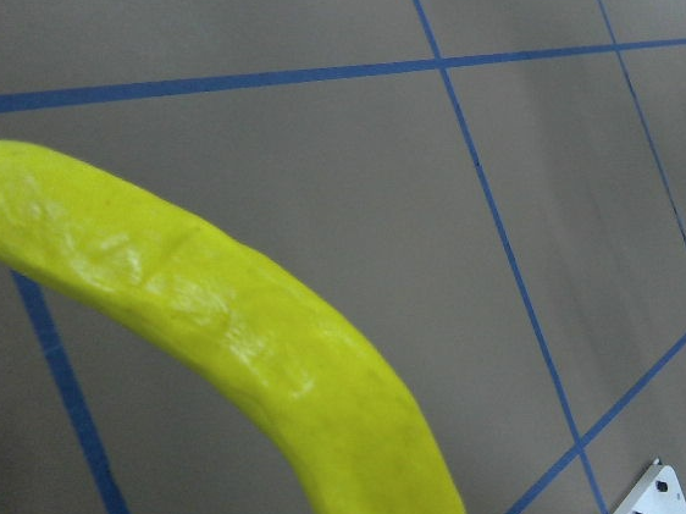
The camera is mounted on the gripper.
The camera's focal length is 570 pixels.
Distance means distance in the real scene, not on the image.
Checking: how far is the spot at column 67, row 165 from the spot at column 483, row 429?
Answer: Roughly 41.6 centimeters
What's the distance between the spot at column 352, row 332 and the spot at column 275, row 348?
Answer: Roughly 2.5 centimeters
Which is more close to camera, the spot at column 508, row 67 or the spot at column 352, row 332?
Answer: The spot at column 352, row 332
